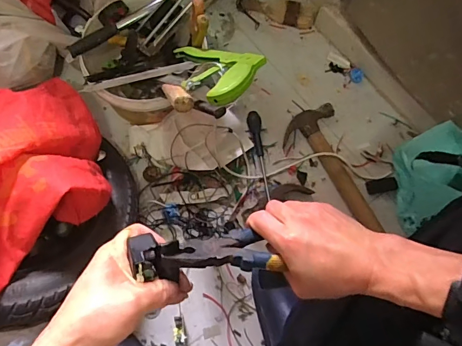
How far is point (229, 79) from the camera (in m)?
0.597
